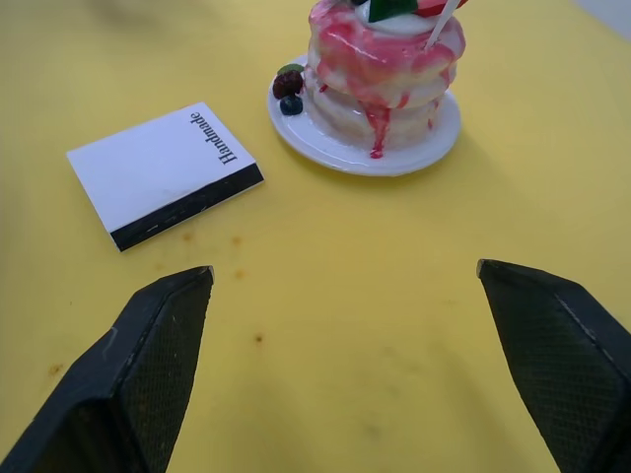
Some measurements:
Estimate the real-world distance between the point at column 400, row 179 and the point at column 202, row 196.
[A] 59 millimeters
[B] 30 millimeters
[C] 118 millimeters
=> [C]
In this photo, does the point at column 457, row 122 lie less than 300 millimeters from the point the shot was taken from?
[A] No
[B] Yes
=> [B]
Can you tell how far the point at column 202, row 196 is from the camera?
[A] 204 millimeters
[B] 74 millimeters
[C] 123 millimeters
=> [A]
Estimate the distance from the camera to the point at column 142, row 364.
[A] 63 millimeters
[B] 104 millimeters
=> [A]
